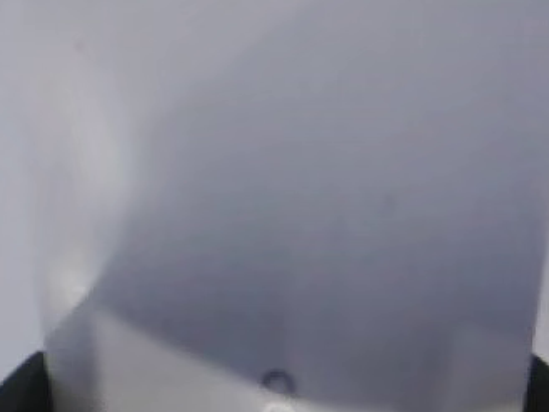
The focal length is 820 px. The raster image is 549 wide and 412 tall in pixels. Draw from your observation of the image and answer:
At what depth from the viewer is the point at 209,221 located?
0.311 feet

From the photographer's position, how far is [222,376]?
0.102 metres

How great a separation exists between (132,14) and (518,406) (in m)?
0.065

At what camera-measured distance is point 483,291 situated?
9.7cm

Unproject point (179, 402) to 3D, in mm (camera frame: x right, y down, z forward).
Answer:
(-12, 25, 103)

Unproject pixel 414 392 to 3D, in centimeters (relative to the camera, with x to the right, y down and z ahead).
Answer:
(1.8, 2.3, 10.2)

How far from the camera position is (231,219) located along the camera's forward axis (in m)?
0.095

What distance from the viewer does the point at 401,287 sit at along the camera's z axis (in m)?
0.097

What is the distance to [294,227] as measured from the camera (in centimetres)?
9.5

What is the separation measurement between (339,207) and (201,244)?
17 millimetres

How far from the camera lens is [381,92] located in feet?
0.293

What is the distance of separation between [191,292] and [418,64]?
0.037m

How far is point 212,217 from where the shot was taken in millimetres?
95

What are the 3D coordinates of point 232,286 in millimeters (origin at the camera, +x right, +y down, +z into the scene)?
(-5, 10, 97)

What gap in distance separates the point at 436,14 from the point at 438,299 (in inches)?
1.31

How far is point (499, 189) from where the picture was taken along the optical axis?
9.3 cm

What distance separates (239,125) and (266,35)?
0.010 meters
